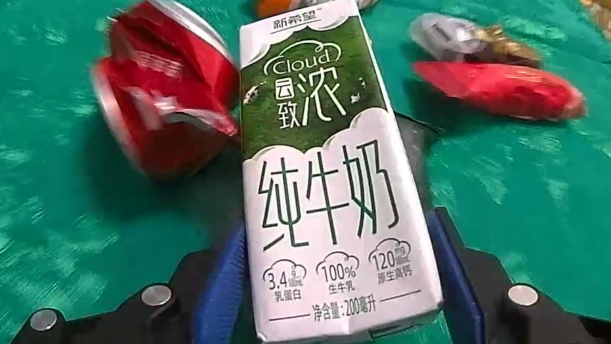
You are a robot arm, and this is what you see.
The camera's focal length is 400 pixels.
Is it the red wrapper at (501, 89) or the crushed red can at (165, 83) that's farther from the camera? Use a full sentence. Out of the red wrapper at (501, 89) and the crushed red can at (165, 83), the one further from the camera is the red wrapper.
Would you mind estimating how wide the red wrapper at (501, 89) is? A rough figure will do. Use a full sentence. The estimated width of the red wrapper at (501, 89) is 3 cm.
